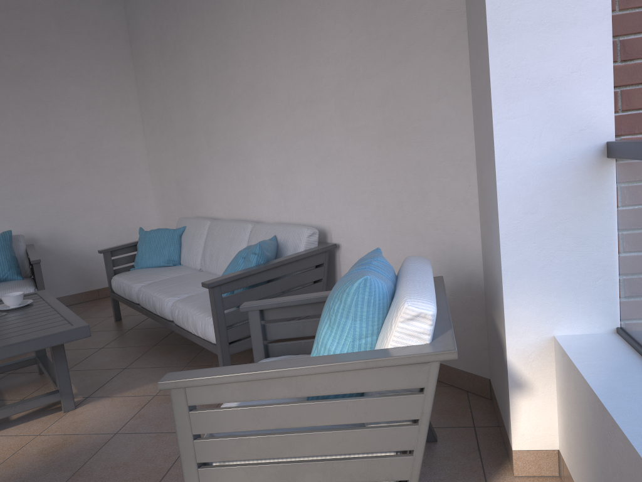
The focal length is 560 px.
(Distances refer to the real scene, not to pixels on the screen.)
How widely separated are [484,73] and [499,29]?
0.58 feet

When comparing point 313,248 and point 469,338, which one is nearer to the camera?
point 469,338

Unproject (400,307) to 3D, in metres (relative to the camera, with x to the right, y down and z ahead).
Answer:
(0.21, 0.18, 1.46)

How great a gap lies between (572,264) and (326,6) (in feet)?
6.29

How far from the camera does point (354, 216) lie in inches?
120

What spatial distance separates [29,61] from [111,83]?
2.36ft

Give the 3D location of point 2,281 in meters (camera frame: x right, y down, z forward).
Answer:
(-2.61, 0.33, 4.55)

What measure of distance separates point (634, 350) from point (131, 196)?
493 centimetres

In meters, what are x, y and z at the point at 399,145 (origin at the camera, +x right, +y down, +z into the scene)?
(0.38, -0.46, 2.67)

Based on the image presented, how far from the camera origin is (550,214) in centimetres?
174

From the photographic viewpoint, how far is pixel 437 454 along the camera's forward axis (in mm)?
2099

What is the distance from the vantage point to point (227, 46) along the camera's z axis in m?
3.87

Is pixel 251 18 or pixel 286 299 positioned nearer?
pixel 286 299

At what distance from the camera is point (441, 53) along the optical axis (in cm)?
236

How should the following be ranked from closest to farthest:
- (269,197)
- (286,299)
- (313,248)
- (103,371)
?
(286,299)
(313,248)
(103,371)
(269,197)

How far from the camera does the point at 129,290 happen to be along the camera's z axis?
13.2ft

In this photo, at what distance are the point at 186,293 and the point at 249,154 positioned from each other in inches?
42.4

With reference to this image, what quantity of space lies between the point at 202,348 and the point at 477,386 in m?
1.84

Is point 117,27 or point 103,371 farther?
point 117,27

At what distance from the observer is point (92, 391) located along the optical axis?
3.10 m

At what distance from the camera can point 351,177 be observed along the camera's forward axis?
301 centimetres

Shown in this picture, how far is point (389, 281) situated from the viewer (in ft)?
5.52

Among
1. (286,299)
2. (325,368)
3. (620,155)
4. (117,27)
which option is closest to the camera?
(325,368)
